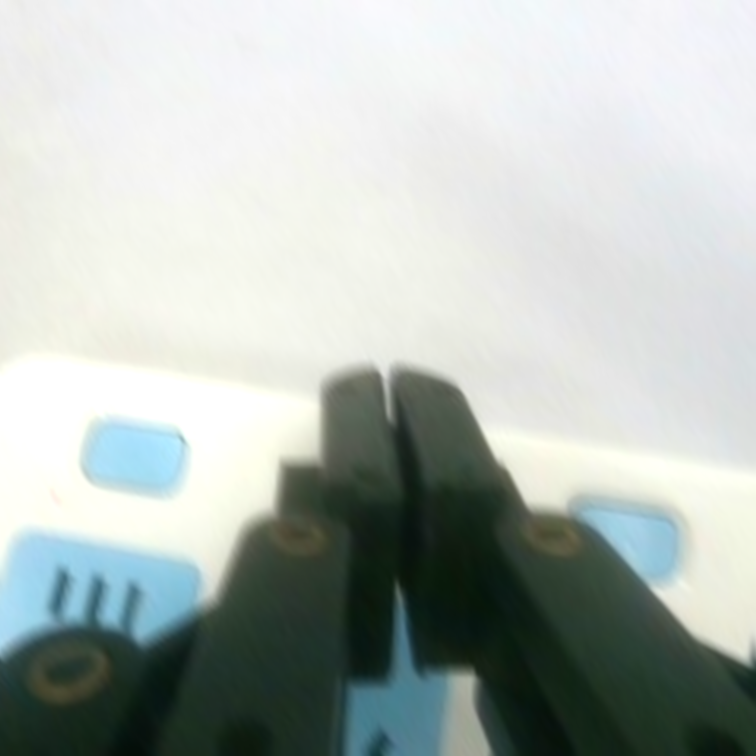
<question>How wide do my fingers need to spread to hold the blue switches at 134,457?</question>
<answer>0.011 meters.</answer>
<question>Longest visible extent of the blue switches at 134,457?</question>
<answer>0.018 meters.</answer>
